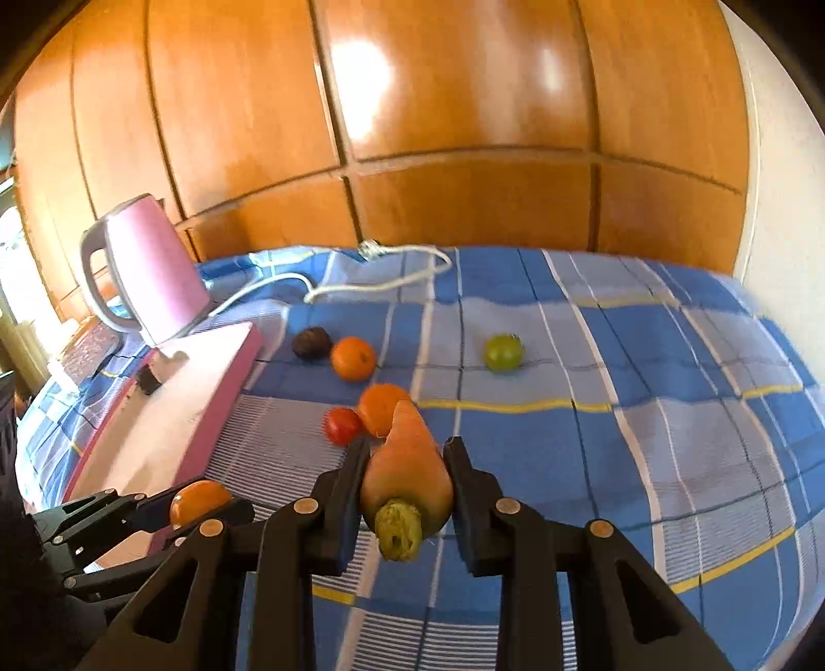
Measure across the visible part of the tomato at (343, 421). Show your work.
Real size ≈ 2.8 cm
Endpoints: (327, 438), (354, 411)
Apparent size = √((354 − 327)² + (438 − 411)²) = 38 px
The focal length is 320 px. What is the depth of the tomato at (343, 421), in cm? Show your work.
Distance = focal length × real size / apparent size = 320 × 2.8 / 38 = 23.6 cm
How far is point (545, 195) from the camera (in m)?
0.405
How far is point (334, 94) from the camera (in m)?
0.346
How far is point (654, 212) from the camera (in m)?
0.366
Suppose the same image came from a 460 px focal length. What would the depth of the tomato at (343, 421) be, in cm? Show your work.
Distance = focal length × real size / apparent size = 460 × 2.8 / 38 = 33.9 cm
